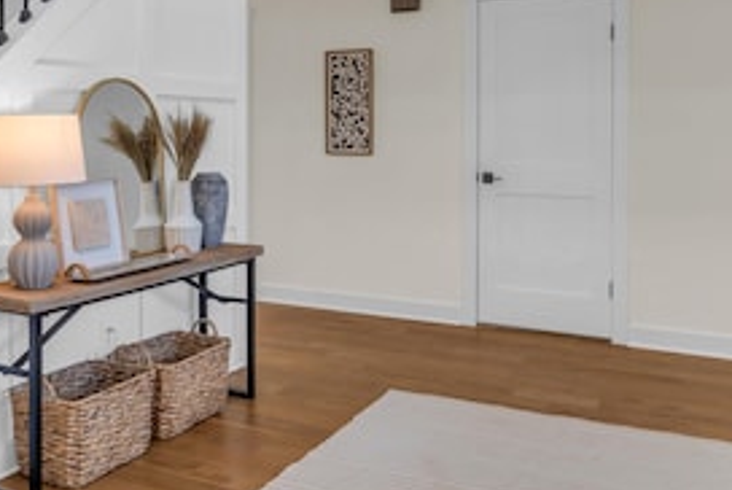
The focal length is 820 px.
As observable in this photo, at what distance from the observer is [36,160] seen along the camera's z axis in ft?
8.48

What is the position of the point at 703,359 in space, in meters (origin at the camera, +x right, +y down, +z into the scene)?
(1.78, 0.58, 4.51)

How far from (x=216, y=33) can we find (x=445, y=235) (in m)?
2.11

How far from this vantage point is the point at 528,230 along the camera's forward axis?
16.3 ft

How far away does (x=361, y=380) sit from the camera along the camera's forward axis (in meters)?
4.11

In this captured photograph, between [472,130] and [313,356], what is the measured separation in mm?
1662

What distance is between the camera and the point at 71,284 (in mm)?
2790

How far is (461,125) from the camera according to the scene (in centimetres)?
503

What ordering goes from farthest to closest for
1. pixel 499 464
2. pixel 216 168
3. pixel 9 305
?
pixel 216 168 > pixel 499 464 > pixel 9 305

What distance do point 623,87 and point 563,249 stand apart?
0.99 m

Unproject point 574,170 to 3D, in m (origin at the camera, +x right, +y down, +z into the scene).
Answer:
(1.21, -0.45, 4.78)

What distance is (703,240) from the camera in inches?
178

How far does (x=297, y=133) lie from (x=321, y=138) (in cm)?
20

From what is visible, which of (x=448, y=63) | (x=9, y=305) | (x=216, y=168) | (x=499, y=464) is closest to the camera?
(x=9, y=305)

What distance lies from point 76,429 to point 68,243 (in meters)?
0.62

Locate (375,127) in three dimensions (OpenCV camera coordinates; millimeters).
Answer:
(57, -774, 5286)

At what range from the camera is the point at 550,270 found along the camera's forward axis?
4947 millimetres

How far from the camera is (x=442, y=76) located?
16.6ft

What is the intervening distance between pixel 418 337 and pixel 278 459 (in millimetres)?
1860

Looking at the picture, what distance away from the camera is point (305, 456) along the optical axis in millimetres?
3197

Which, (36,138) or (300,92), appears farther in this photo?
(300,92)

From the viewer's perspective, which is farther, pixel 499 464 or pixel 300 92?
pixel 300 92

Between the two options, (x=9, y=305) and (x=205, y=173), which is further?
(x=205, y=173)
